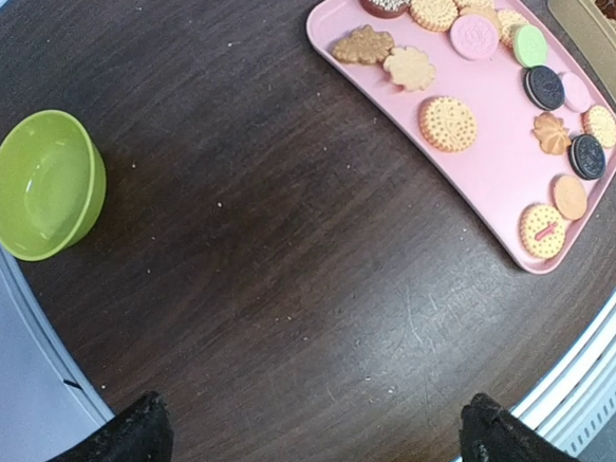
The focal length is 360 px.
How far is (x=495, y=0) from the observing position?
0.283 meters

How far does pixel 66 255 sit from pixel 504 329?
382 mm

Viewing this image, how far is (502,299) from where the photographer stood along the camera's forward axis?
26.8cm

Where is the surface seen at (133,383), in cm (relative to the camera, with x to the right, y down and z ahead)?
(-14.5, 12.5, 25.2)

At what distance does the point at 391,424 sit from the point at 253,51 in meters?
0.332

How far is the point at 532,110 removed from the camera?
0.278 meters

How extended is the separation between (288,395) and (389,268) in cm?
12.7

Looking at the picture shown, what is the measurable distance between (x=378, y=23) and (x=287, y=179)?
6.47 inches

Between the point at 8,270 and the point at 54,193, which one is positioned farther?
the point at 8,270

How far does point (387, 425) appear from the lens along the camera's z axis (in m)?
0.258

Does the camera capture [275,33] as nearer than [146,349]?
No

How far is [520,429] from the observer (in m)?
0.066

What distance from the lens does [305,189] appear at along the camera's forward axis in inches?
10.54

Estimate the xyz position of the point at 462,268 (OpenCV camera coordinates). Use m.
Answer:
(0.125, 0.030, 0.268)

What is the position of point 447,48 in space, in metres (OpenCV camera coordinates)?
(0.125, -0.166, 0.277)

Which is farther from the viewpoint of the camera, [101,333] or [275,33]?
[275,33]

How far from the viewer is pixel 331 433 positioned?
0.840 ft

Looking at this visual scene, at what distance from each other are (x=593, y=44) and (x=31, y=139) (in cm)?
55.0

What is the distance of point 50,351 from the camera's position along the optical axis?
27.6cm

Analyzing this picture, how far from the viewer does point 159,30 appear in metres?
0.273

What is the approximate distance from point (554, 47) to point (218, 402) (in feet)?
1.530
